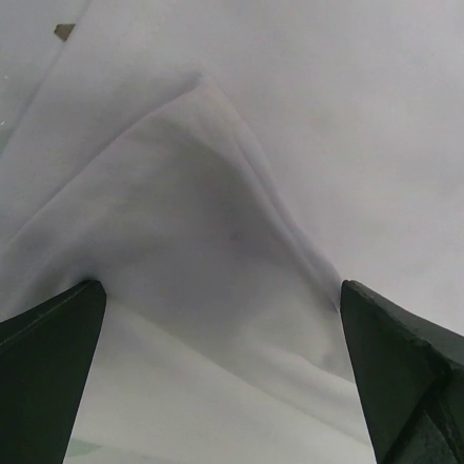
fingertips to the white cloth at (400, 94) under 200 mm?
Yes
